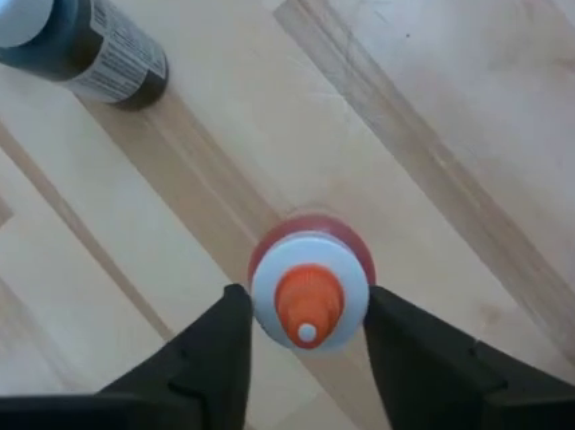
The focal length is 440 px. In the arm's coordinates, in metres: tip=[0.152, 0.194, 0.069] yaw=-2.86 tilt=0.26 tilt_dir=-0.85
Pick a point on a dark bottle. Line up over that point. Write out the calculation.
Dark bottle: pixel (51, 32)
Where the gripper would land: (309, 302)
Error right in the picture: about -0.071 m
Error up in the picture: about 0.069 m
Picture right, in the arm's axes = (cos(yaw), sin(yaw)) = (cos(-2.86), sin(-2.86)) = (-0.961, -0.278)
Picture up, in the arm's axes = (-sin(yaw), cos(yaw)) = (0.278, -0.961)
Move = error right * picture right + error up * picture up = -0.071 * (-0.961, -0.278) + 0.069 * (0.278, -0.961) = (0.087, -0.047) m
Goal = tip + move = (0.152, 0.194) + (0.087, -0.047) = (0.239, 0.147) m
Length of the move = sqrt(0.087^2 + (-0.047)^2) = 0.099 m
Lined up already (within 0.02 m)? 0.099 >= 0.02, so no
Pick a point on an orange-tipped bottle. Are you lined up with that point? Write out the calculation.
Orange-tipped bottle: pixel (308, 295)
Where the gripper would land: (309, 302)
Error right in the picture: about 0.000 m
Error up in the picture: about 0.006 m
Picture right, in the arm's axes = (cos(yaw), sin(yaw)) = (cos(-2.86), sin(-2.86)) = (-0.961, -0.278)
Picture up, in the arm's axes = (-sin(yaw), cos(yaw)) = (0.278, -0.961)
Move = error right * picture right + error up * picture up = 0.000 * (-0.961, -0.278) + 0.006 * (0.278, -0.961) = (0.002, -0.006) m
Goal = tip + move = (0.152, 0.194) + (0.002, -0.006) = (0.154, 0.188) m
Length of the move = sqrt(0.002^2 + (-0.006)^2) = 0.006 m
Lined up (within 0.02 m)? 0.006 < 0.02, so yes
